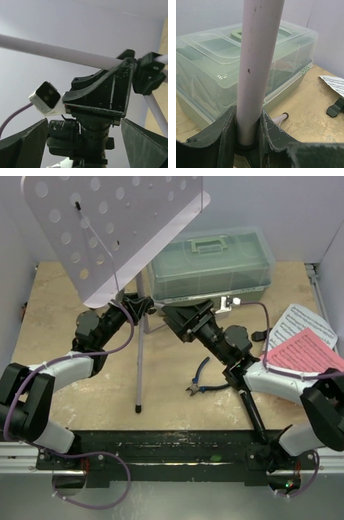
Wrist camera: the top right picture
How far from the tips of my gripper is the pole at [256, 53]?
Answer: about 0.08m
